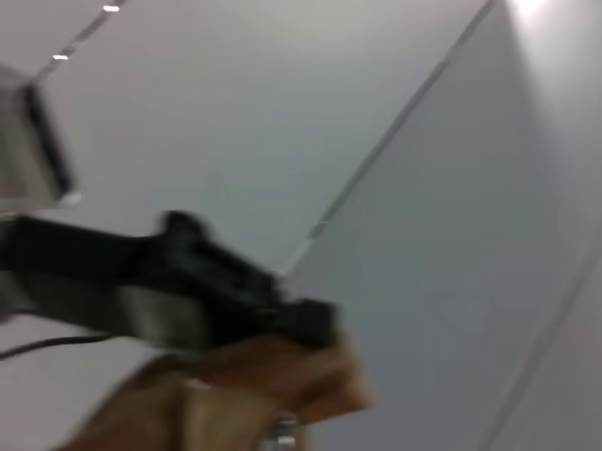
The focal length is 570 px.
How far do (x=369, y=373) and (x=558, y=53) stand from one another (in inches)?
21.55

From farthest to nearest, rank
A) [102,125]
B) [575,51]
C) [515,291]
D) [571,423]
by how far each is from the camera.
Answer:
[575,51] → [102,125] → [515,291] → [571,423]

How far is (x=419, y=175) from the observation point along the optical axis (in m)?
0.832

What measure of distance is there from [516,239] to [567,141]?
0.513ft

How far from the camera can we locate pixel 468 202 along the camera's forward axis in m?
0.734

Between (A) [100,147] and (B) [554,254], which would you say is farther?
(A) [100,147]

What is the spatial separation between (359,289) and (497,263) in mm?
181

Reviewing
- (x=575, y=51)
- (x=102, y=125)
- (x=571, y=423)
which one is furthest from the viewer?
(x=575, y=51)

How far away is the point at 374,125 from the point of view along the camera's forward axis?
0.915 m

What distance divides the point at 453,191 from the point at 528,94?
0.188 m

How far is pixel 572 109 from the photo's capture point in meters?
0.741

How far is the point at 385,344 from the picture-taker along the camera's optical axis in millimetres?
659

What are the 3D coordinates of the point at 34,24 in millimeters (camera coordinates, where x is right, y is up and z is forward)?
(-303, 225, 638)

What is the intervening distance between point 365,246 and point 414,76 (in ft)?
1.087

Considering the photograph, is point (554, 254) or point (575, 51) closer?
point (554, 254)

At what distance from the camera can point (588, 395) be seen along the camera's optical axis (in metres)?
0.495

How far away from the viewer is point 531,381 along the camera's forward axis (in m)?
0.532

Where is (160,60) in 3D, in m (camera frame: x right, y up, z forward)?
(-0.183, 0.208, 0.716)

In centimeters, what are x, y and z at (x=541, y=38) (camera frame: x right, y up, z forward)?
(35.9, 28.9, 88.3)

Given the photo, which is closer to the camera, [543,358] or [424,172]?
[543,358]

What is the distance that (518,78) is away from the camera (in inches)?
33.40

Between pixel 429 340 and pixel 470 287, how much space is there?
0.076 m

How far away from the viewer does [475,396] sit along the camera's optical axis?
1.813 ft
